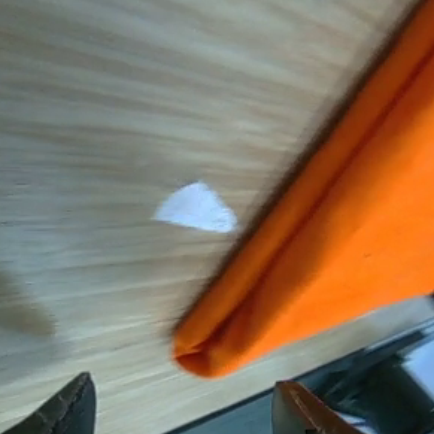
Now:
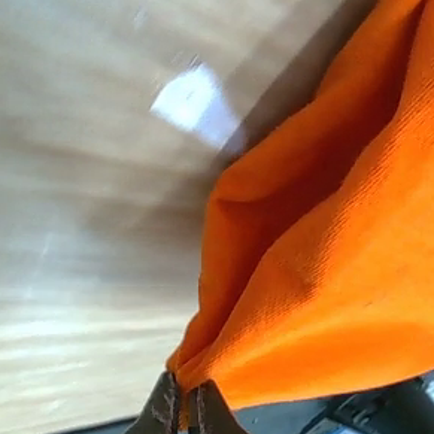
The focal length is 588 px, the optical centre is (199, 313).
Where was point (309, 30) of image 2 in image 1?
[295, 130]
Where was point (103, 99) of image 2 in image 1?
[116, 226]
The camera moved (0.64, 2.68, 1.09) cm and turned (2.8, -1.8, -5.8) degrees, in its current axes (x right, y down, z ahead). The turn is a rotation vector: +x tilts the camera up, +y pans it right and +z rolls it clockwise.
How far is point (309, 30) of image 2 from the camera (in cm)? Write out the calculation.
Same point in image 1: (295, 130)
Lens distortion: small
With the camera's turn undone = (295, 130) rotated by (-2.8, 1.8, 5.8) degrees = (329, 171)
Shift in y = 171 - 30 = 141 px
Pixels from centre = 171 - 313 = -142 px
Depth = (focal length × move down - pixels from centre × move ahead) / shift = (588 × 2.68 - (-142) × 1.09) / 141 = (1575.84 - (-154.78)) / 141 = 1730.62 / 141 = 12.3 cm
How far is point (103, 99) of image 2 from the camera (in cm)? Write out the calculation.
Same point in image 1: (116, 226)
Lens distortion: small
With the camera's turn undone = (116, 226) rotated by (-2.8, 1.8, 5.8) degrees = (143, 248)
Shift in y = 248 - 99 = 149 px
Pixels from centre = 248 - 313 = -65 px
Depth = (focal length × move down - pixels from centre × move ahead) / shift = (588 × 2.68 - (-65) × 1.09) / 149 = (1575.84 - (-70.85)) / 149 = 1646.69 / 149 = 11.1 cm
